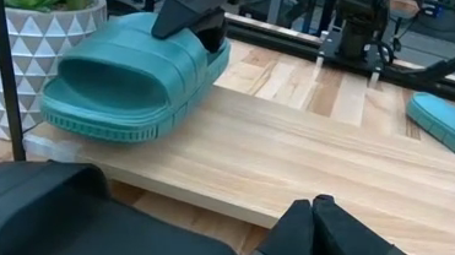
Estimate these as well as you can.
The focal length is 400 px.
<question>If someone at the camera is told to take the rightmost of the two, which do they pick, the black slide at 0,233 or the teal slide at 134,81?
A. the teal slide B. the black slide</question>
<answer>A</answer>
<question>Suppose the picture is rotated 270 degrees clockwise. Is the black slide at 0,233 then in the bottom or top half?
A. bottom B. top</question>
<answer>A</answer>
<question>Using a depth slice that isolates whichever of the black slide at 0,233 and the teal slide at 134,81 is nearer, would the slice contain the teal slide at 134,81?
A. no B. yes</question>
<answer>A</answer>
